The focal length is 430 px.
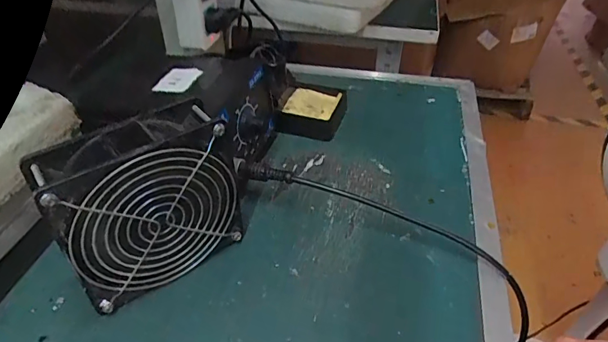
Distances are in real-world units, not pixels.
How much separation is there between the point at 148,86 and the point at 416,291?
0.919 feet

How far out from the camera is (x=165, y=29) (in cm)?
54.5

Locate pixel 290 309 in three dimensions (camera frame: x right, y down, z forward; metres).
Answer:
(-0.010, 0.099, 0.308)

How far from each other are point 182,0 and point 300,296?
1.223ft

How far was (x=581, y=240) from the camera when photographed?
1.343 metres

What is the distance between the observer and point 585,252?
132.8 cm

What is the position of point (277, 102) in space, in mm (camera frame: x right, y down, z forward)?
(-28, -73, 457)

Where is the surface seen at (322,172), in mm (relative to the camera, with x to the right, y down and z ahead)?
(18, 2, 422)

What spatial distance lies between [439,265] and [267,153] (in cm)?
19.7

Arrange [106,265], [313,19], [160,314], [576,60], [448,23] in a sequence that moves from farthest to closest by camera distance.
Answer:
[576,60], [448,23], [313,19], [160,314], [106,265]

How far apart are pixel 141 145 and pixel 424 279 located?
22.4 centimetres

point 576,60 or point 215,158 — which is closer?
point 215,158

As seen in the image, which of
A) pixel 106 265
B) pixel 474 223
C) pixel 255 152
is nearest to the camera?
pixel 106 265

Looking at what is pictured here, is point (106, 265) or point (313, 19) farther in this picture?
point (313, 19)

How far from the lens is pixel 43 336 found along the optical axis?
0.964 feet

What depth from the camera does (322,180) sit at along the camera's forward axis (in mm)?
416

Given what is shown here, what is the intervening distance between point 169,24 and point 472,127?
0.382 meters

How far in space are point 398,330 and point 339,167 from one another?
0.174 meters

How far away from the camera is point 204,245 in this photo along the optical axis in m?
0.327

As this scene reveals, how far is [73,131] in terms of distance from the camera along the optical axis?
0.347 meters

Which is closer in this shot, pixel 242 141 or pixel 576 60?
pixel 242 141

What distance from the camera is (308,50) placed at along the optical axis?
0.778 metres

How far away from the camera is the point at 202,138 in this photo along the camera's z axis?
0.279m
